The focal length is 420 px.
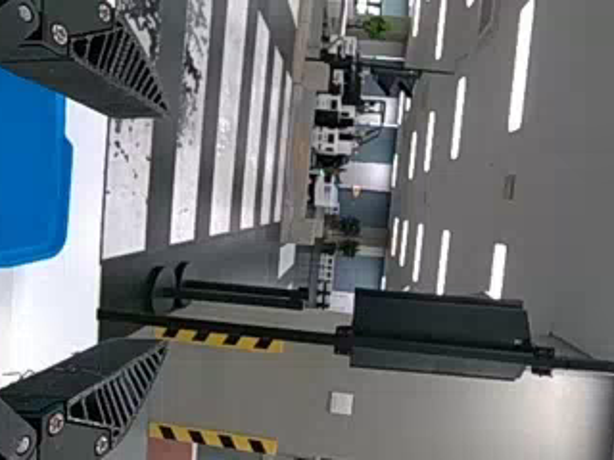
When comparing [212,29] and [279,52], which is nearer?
[212,29]

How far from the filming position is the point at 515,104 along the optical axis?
4193mm

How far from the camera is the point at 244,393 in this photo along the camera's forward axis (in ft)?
8.166

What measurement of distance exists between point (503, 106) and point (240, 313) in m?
3.760

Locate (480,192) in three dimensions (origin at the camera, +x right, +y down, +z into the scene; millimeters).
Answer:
(2150, -465, 5075)

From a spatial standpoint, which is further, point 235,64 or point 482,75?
point 482,75

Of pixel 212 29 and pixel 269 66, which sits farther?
pixel 269 66

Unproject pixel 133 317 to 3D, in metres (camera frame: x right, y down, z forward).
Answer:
(-0.721, 0.363, 1.740)

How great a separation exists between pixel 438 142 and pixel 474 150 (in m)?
2.334

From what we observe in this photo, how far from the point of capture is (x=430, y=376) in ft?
7.754

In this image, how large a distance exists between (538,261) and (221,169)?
2773mm

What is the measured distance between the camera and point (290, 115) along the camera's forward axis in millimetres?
6645

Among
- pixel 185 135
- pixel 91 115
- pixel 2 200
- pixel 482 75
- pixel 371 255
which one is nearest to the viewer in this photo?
pixel 2 200

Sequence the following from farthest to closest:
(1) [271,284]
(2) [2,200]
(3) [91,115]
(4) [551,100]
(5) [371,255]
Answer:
(5) [371,255], (1) [271,284], (4) [551,100], (3) [91,115], (2) [2,200]

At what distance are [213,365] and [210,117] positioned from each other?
178.6 centimetres

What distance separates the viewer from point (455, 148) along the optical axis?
652.0cm

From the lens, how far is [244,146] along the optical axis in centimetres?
417.6

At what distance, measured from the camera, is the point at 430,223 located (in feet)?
25.378

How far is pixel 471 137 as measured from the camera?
581.3 centimetres

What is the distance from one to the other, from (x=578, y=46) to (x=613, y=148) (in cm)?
106.0

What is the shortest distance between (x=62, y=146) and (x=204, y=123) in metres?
2.746

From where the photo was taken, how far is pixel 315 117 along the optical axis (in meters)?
9.479

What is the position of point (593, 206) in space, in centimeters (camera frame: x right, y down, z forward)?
(191.3, -16.1, 270.0)
